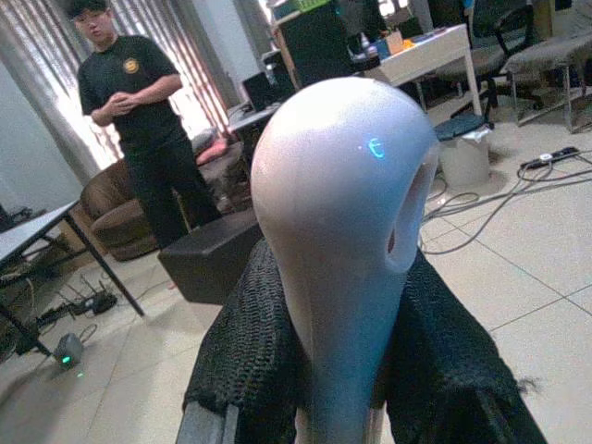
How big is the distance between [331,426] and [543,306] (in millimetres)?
1142

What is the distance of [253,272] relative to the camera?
7.0 centimetres

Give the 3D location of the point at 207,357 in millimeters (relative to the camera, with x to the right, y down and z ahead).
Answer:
(-15, 22, 61)

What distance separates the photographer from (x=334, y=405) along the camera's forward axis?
0.071m

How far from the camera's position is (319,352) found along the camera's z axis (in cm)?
6.3

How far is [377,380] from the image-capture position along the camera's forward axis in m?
0.070

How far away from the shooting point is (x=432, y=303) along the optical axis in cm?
6.5

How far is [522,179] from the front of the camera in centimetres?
153.9

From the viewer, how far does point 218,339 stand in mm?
62

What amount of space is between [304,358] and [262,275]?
0.053 ft

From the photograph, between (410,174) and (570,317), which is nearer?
(410,174)

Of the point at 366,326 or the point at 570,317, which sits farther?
the point at 570,317

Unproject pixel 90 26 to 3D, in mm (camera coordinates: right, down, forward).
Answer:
(-852, -802, 1519)

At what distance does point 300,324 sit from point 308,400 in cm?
1.9

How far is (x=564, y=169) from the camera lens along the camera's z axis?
148.8cm

